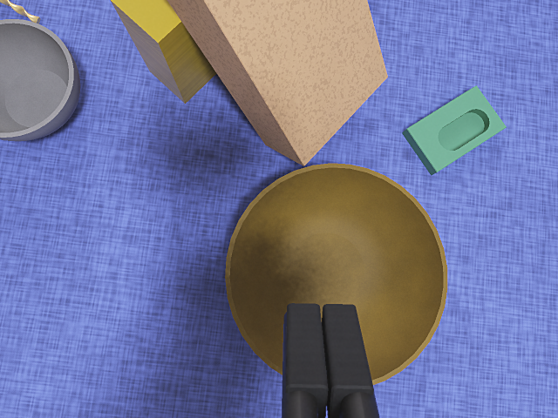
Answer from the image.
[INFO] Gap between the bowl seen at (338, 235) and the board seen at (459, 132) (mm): 53
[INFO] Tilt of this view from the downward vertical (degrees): 9
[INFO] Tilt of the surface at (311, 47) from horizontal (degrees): 51
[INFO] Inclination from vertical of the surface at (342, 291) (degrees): 90
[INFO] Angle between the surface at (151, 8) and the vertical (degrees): 90
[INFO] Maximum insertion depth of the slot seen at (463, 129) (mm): 7
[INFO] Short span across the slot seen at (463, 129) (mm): 21
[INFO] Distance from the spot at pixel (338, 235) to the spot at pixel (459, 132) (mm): 131
